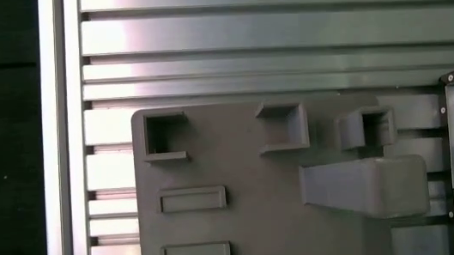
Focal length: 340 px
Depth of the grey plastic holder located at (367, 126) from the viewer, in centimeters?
About 28.1 centimeters from the camera.
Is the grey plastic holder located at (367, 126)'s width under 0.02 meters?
No
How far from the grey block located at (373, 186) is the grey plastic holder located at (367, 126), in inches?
roughly 5.6 inches
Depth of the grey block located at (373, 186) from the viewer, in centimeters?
15.7 centimeters from the camera.
